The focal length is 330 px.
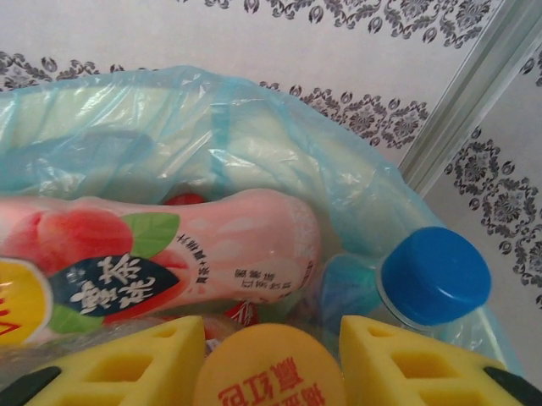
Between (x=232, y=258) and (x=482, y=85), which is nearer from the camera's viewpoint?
(x=232, y=258)

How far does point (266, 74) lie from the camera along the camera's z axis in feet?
1.118

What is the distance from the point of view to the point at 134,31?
0.967 ft

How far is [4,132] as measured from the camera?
173mm

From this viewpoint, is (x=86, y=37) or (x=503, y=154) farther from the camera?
(x=503, y=154)

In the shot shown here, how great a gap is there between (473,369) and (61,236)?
13.6cm

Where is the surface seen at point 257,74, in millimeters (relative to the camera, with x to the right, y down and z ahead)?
(-14, -135, 339)

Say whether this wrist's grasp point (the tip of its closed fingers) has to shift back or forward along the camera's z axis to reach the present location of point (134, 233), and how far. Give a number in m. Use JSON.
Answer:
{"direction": "forward", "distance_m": 0.041}

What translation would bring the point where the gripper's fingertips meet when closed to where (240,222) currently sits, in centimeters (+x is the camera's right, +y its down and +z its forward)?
(-1.4, -2.8, 5.9)

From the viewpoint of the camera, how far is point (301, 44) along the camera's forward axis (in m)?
0.322

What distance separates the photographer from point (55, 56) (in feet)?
0.989

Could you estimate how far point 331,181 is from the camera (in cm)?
18.8

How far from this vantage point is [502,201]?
343 millimetres

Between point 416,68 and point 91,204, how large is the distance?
34.8cm

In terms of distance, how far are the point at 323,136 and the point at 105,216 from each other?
4.61 inches

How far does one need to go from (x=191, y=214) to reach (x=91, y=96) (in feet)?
0.321

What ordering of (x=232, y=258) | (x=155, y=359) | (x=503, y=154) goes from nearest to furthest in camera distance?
(x=155, y=359)
(x=232, y=258)
(x=503, y=154)

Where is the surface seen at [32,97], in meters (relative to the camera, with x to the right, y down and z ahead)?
(-0.127, -0.058, 0.175)

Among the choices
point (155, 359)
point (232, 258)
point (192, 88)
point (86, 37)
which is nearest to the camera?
point (155, 359)

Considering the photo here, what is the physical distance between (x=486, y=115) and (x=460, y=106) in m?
0.028

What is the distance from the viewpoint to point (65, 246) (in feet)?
0.410

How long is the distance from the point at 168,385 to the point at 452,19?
0.386 m

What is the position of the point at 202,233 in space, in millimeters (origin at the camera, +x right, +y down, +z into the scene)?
(-29, 12, 143)

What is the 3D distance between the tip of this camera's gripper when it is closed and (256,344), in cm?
1.8

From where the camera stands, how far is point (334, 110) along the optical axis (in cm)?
38.3

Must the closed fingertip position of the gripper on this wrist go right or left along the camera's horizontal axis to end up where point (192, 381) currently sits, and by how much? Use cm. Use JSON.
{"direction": "left", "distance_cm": 2.0}
